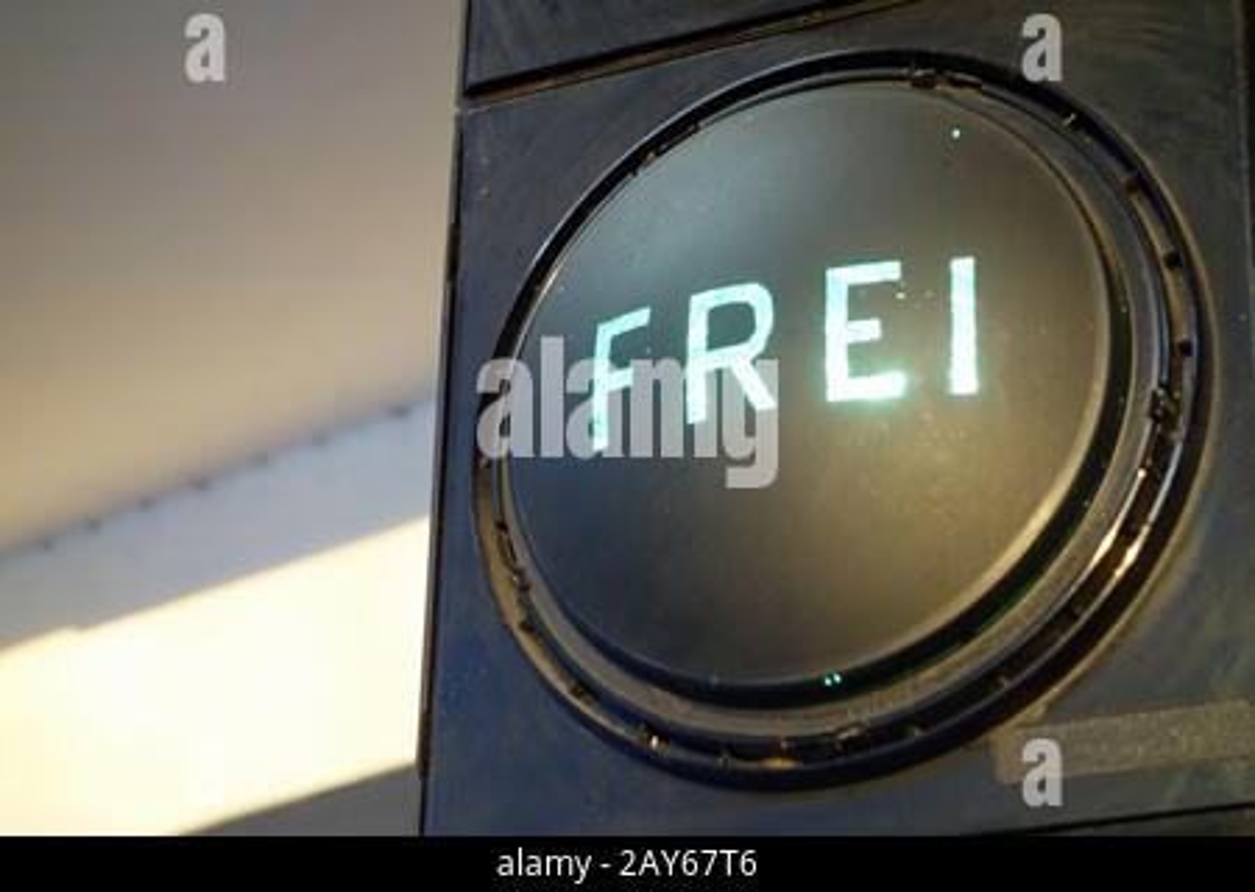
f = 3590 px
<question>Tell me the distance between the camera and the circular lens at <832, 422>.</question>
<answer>approx. 95.1 cm</answer>
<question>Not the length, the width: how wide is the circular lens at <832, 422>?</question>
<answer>approx. 20.5 cm</answer>
